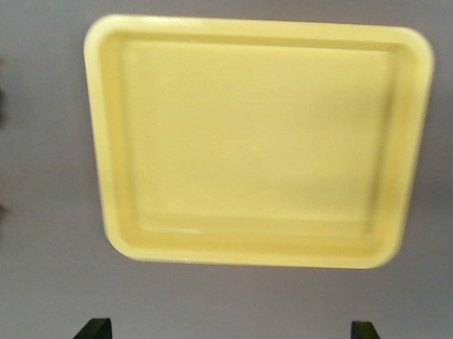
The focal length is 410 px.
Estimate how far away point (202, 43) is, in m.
0.406
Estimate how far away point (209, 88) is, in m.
0.422
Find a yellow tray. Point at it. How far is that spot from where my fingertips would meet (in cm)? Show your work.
Where the fingertips would meet: pixel (236, 330), depth ~ 16.4 cm
Yellow tray: pixel (258, 138), depth ~ 44.2 cm
Forward = object depth - fingertip depth = 44.2 - 16.4 = 27.8 cm
Right of the fingertips ~ 0.6 cm
Down from the fingertips ~ -10.8 cm
Total distance = sqrt(forward**2 + right**2 + down**2) = sqrt(27.8**2 + 0.6**2 + (-10.8)**2) = 29.8 cm
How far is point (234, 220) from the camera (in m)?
0.481
